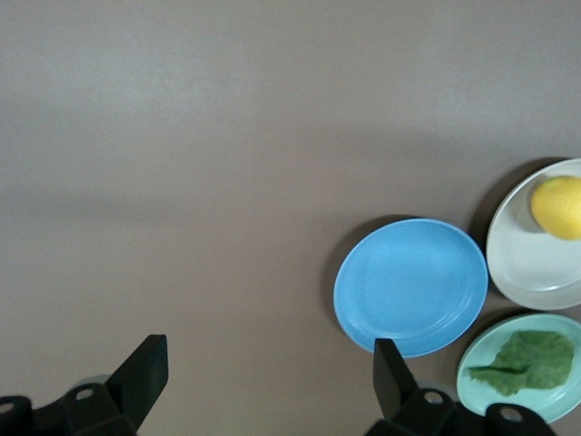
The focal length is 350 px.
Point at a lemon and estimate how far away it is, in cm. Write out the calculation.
Pixel: (556, 206)
Endpoints: (555, 176), (555, 236)
Size in pixels = 236 - 176 = 60 px
Real size ≈ 6.9 cm
Depth = focal length · real size / size in pixels = 350 · 6.9 / 60 = 40.2 cm
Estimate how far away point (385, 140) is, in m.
0.416
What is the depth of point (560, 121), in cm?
41.3
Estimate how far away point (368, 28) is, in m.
0.381
